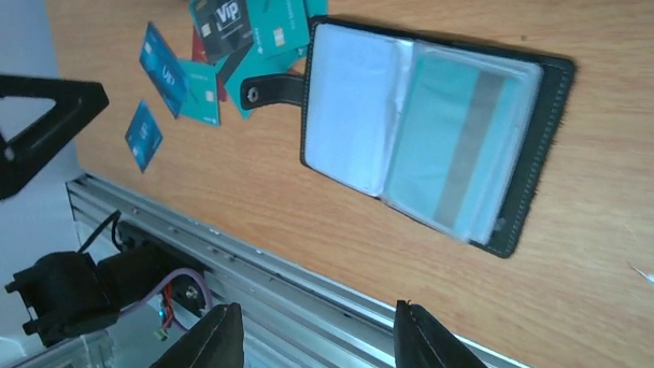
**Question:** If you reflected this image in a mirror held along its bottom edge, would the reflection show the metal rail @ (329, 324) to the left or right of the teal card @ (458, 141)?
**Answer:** Left

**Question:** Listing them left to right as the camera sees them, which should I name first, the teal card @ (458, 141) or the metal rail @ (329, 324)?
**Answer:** The metal rail

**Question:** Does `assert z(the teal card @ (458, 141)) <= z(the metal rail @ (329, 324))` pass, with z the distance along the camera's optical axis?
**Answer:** Yes

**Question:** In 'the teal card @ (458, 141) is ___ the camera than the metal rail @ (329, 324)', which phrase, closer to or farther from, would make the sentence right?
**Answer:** Closer to

